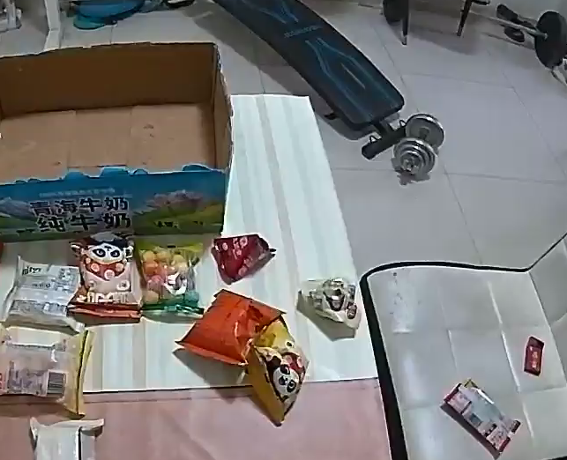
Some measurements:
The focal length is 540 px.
Is the distance from the camera to point (330,74) smaller than the distance from the camera to point (405,441)?
=> No.
What's the depth to point (227,220)?
=> The camera is 0.65 m from point (227,220).
Where along the depth axis is point (426,58), counting from the camera?
=> It's roughly 2.22 m from the lens.
